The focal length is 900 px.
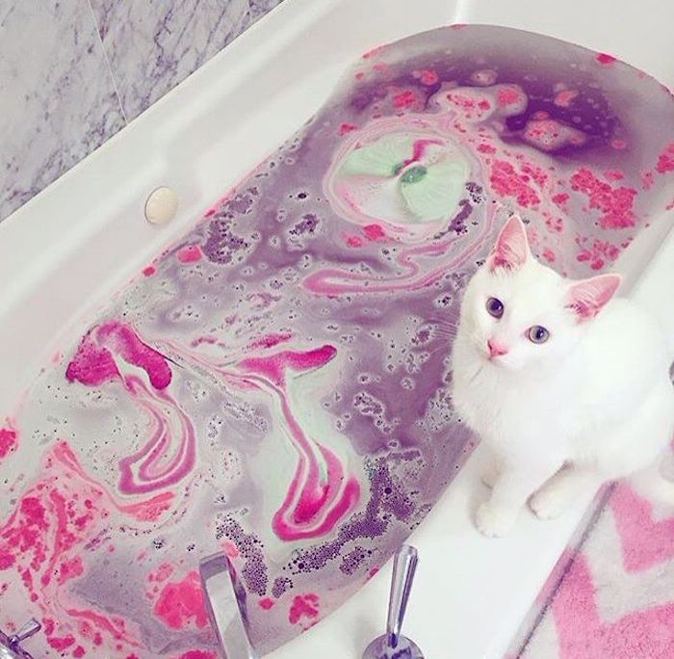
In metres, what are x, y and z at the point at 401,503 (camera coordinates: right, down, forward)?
(0.09, 0.24, 1.21)

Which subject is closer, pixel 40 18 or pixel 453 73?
pixel 40 18

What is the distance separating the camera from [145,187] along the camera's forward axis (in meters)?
1.38

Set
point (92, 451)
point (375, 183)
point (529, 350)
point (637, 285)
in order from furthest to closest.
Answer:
point (375, 183), point (92, 451), point (637, 285), point (529, 350)

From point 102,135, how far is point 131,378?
0.36m

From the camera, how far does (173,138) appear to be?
4.64ft

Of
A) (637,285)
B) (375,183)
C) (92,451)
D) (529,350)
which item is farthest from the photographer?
(375,183)

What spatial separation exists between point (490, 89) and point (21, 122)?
34.2 inches

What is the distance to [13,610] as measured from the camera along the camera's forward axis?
113 cm

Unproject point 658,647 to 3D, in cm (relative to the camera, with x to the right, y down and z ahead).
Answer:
(41, 41, 115)

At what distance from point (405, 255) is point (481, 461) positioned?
0.55 m

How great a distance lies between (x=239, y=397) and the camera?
51.8 inches

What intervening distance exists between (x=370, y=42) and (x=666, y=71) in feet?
1.80

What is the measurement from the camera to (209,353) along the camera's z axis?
1.36 m

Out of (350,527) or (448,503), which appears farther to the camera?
(350,527)

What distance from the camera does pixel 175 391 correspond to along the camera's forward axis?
1315 mm

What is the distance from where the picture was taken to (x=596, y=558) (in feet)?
4.01

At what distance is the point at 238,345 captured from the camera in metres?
1.37

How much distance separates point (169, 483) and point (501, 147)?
32.4 inches

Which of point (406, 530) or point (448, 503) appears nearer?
point (448, 503)

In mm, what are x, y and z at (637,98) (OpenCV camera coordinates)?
(547, -419, 1629)

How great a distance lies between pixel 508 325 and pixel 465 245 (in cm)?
66

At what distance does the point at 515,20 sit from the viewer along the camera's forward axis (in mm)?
1739
